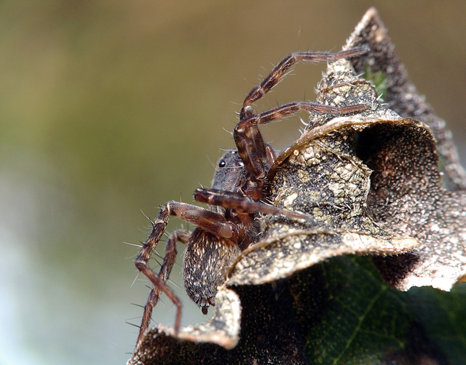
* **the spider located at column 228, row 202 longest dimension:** 2 centimetres
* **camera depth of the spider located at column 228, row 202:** 3 centimetres
